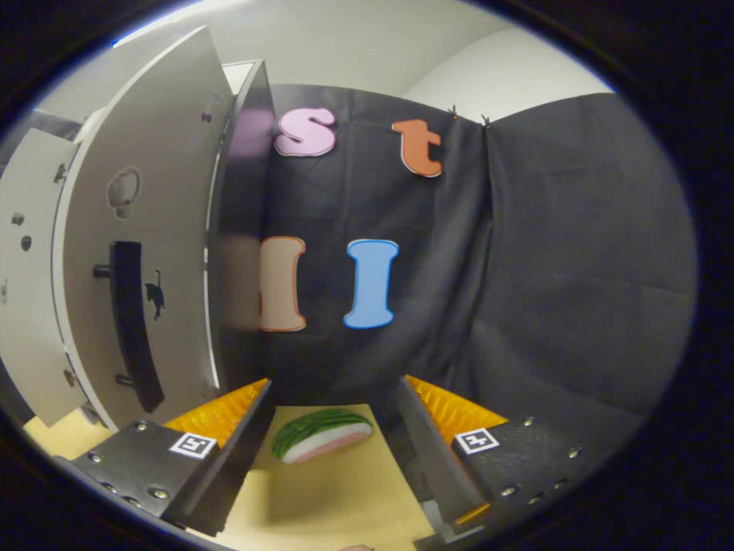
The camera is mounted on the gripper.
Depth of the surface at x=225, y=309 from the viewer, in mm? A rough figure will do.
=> 349
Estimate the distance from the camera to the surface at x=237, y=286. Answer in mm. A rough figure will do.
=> 421
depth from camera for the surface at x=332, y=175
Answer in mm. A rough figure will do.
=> 678
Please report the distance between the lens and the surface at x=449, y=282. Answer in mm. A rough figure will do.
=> 802
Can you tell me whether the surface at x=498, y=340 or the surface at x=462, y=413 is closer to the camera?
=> surface at x=462, y=413
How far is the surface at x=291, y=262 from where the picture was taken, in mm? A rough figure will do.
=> 677
